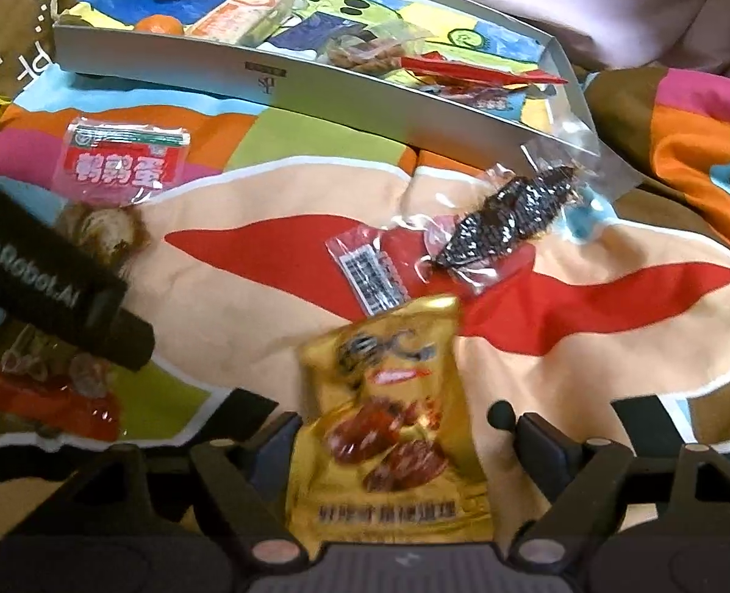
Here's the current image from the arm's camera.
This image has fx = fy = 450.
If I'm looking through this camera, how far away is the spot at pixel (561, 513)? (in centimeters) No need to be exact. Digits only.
6
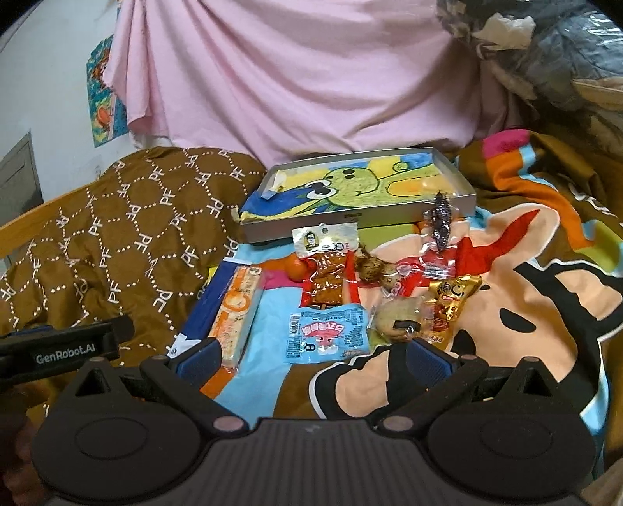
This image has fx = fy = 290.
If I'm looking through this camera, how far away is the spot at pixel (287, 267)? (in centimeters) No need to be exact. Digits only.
35
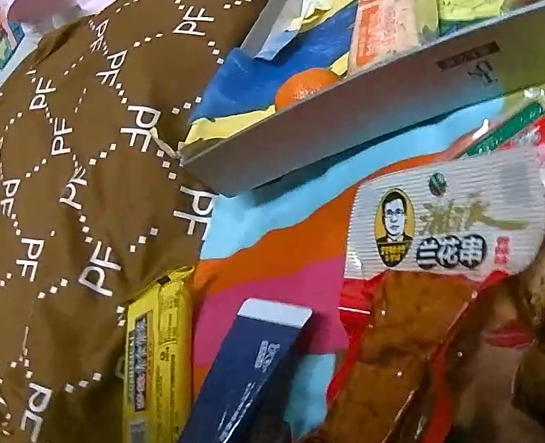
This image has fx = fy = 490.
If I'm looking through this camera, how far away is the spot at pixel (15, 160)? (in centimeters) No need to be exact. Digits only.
39
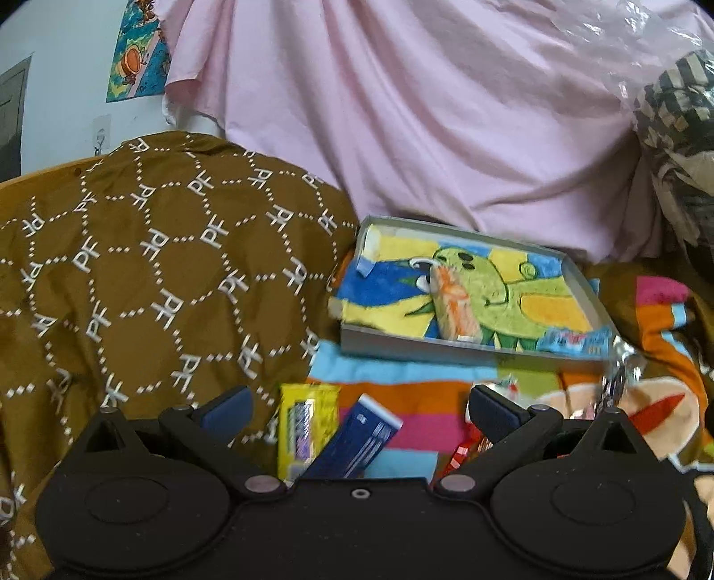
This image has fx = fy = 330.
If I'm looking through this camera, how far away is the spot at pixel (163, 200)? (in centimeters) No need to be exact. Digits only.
30
